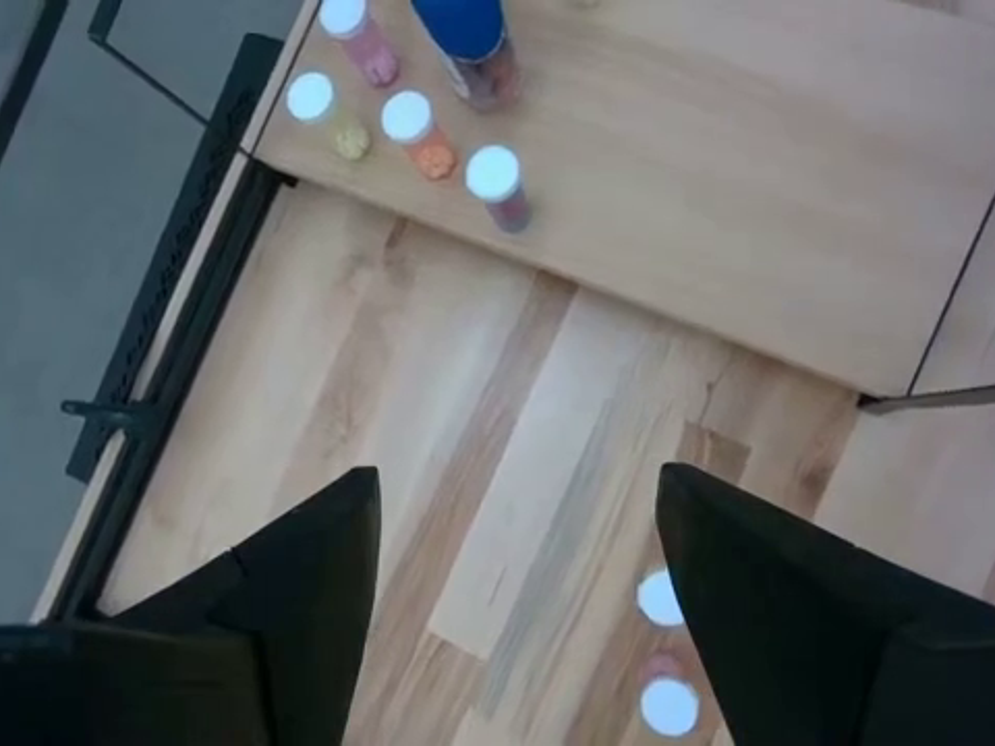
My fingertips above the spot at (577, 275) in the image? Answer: No.
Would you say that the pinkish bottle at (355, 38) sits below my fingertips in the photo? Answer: No.
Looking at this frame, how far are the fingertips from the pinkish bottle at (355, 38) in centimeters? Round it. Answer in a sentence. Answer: Distance is 34 cm.
